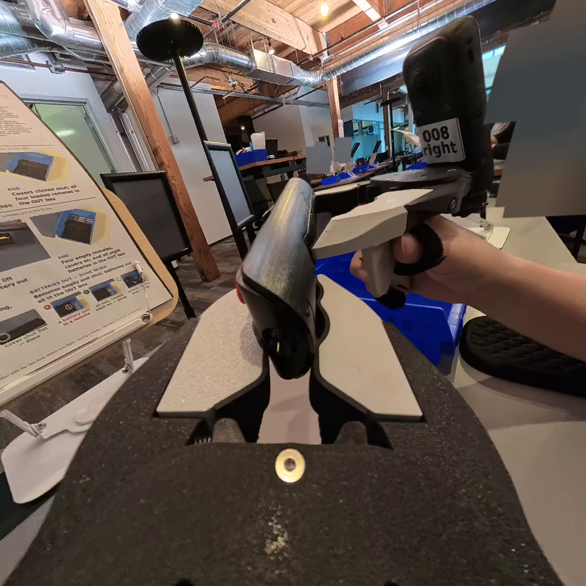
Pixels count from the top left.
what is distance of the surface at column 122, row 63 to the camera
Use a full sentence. The surface at column 122, row 63 appears at a camera distance of 88.8 in.
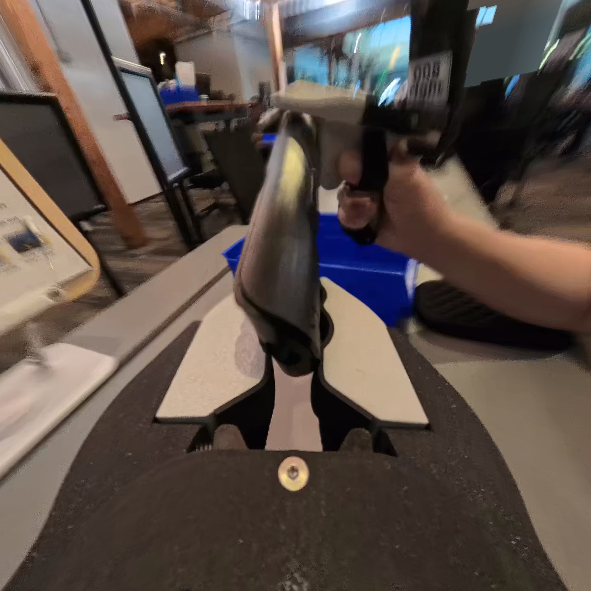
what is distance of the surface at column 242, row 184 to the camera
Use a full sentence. The surface at column 242, row 184 appears at a camera distance of 51.2 in.
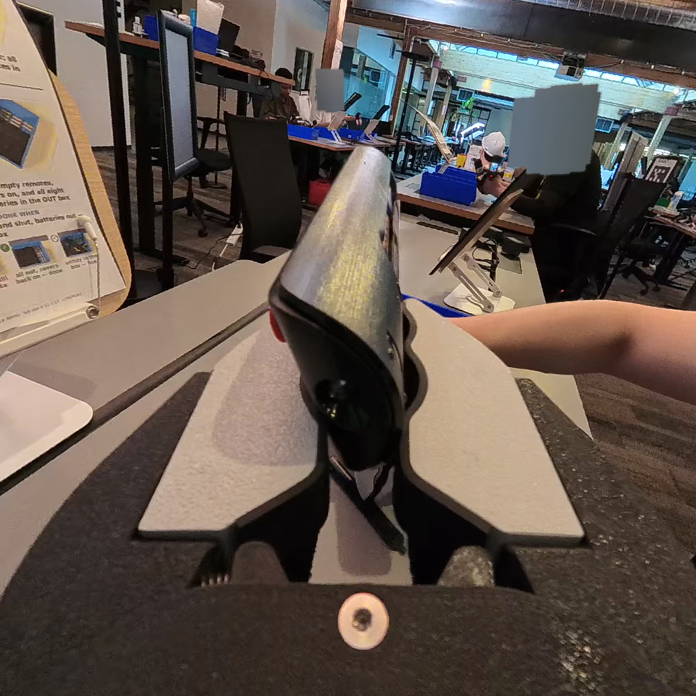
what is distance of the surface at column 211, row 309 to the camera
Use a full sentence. The surface at column 211, row 309 appears at a camera distance of 29.2 in.
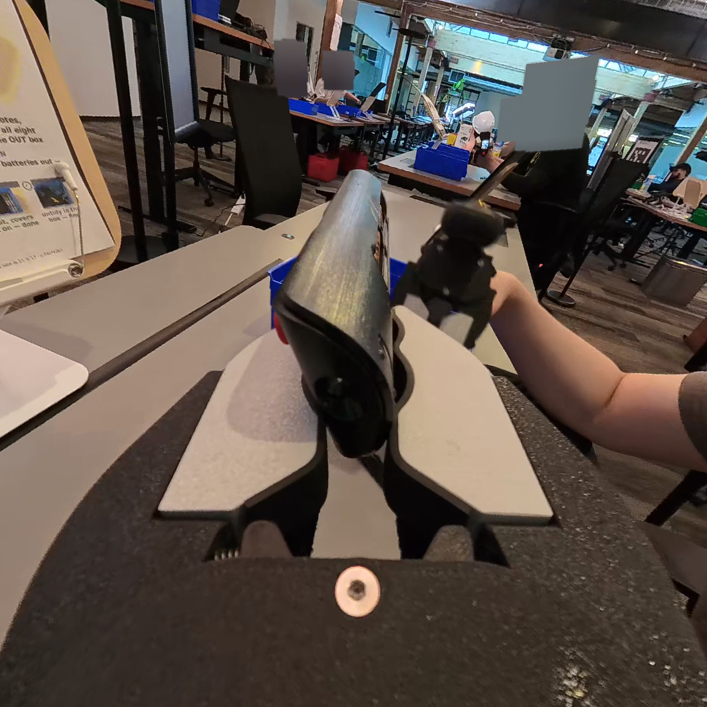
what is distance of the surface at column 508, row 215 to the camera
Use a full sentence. The surface at column 508, row 215 appears at a camera distance of 65.7 in.
